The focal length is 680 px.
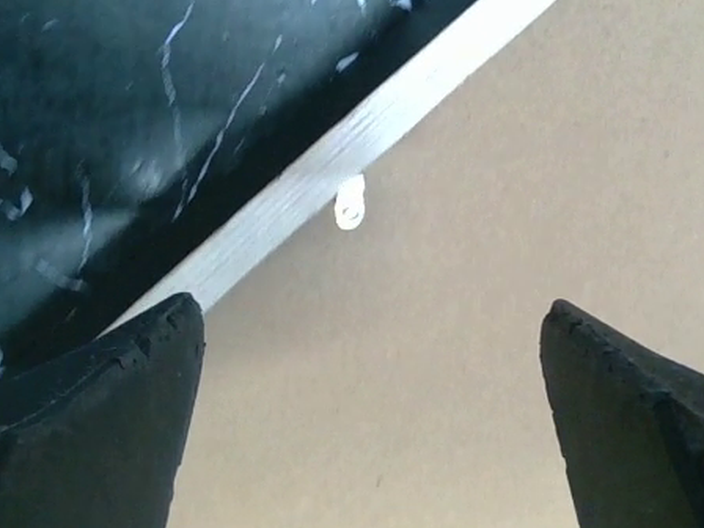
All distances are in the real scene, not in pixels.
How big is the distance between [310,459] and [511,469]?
0.307ft

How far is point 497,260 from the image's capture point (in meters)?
0.221

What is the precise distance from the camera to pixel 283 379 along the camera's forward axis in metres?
0.207

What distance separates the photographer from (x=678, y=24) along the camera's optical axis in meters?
0.208

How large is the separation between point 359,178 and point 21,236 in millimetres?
84

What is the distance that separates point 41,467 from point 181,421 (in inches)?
2.19

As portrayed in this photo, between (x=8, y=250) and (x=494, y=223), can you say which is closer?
(x=8, y=250)

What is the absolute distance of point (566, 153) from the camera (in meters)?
0.212

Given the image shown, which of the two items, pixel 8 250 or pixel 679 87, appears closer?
pixel 8 250

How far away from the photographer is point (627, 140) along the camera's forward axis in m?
0.221

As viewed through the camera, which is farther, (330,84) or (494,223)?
(494,223)

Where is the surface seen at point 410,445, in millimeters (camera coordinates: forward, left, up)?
(243, -21, -64)

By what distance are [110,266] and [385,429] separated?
0.109 meters

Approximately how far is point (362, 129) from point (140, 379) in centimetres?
9.2

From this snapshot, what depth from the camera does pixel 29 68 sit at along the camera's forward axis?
0.145 m

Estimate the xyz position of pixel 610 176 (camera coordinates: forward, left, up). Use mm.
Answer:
(225, -88, 30)

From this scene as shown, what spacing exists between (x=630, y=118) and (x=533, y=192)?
0.139 feet

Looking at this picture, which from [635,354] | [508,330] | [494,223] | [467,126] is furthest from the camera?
[508,330]

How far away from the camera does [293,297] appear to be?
19.5cm

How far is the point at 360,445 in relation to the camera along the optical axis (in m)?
0.232

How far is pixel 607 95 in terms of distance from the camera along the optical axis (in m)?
0.209

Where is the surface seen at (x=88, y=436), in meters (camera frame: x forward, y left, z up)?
(0.095, 0.036, -0.023)

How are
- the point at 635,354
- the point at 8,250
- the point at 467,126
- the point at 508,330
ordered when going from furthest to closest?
the point at 508,330
the point at 467,126
the point at 8,250
the point at 635,354
